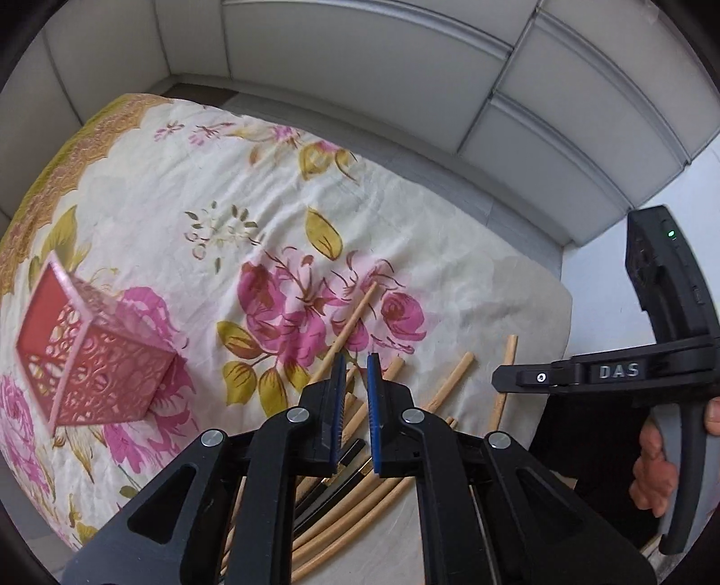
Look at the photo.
camera depth of the spot at column 396, row 154	0.681 m
camera depth of the spot at column 236, row 399	0.168 m
camera depth of the spot at column 172, row 453	0.145 m
